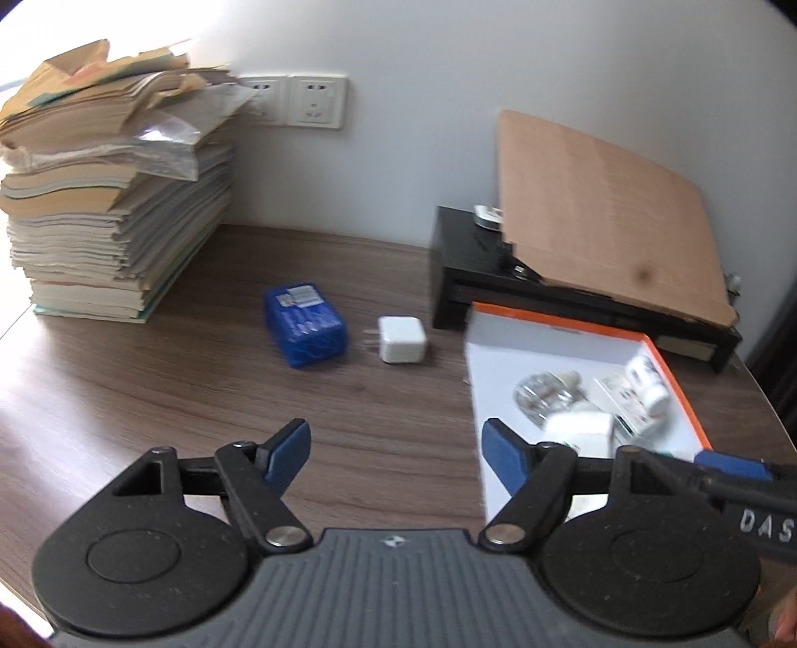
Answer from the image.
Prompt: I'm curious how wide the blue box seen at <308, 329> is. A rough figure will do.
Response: approx. 7 cm

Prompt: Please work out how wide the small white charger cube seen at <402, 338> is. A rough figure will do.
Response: approx. 4 cm

